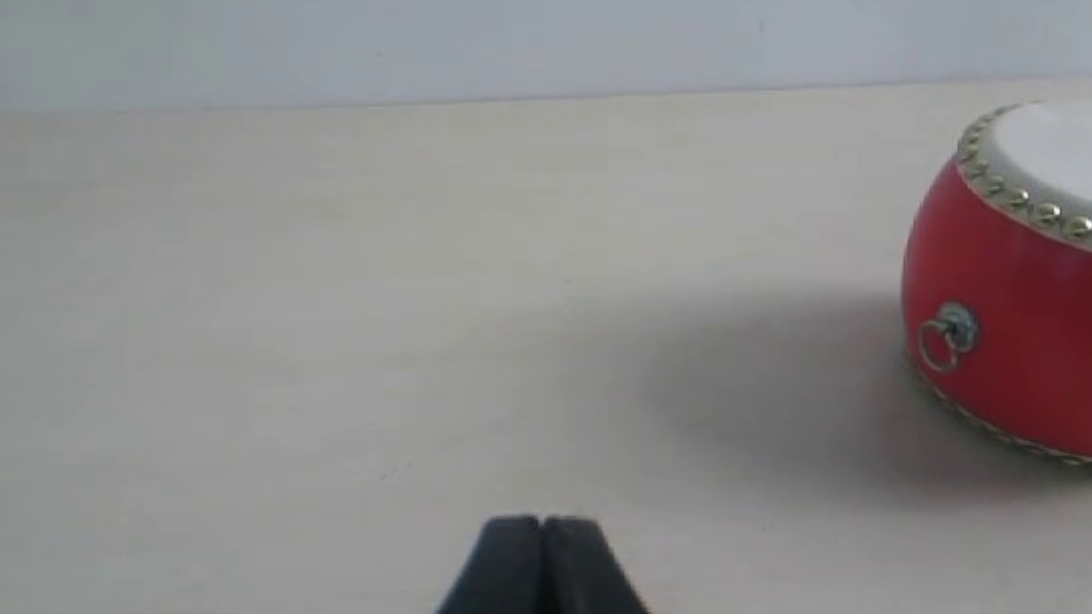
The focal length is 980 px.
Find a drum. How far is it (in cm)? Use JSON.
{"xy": [1056, 291], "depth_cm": 32.3}
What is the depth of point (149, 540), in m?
0.340
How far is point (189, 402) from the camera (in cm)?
40.0
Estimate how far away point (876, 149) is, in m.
0.593
